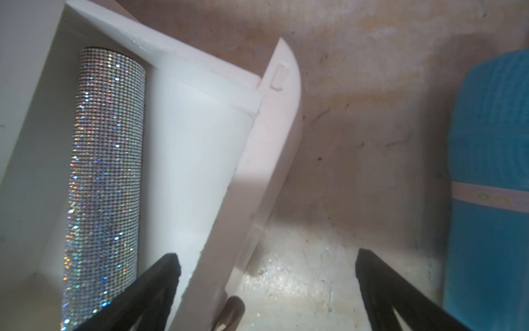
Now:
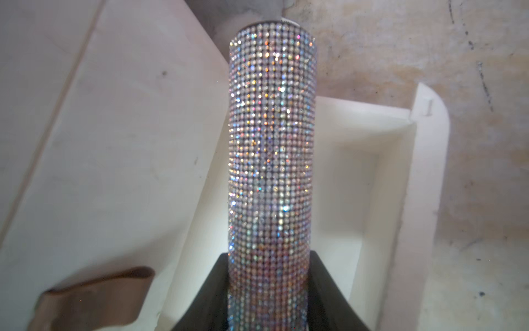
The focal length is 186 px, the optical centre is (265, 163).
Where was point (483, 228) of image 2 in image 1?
[328, 98]
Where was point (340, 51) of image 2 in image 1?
out of view
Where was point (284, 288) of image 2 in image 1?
moved
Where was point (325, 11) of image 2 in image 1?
out of view
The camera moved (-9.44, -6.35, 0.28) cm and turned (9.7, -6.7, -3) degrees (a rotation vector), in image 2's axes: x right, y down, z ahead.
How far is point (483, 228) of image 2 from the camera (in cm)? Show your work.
In image 1: (328, 98)
Lens distortion: small
Without the rotation = (328, 98) rotated by (-9.7, 6.7, 3) degrees = (353, 133)
Parallax in x = 353 - 483 = -130 px
Pixels from centre = 353 - 265 = 88 px
Depth = (focal length * move right - pixels from centre * move ahead) / parallax = (186 * (-9.44) - 88 * 0.28) / (-130) = (-1755.84 - 24.64) / (-130) = -1780.48 / (-130) = 13.7 cm
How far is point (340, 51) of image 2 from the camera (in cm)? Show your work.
In image 1: out of view, so can't triangulate
Depth ≈ 19.7 cm
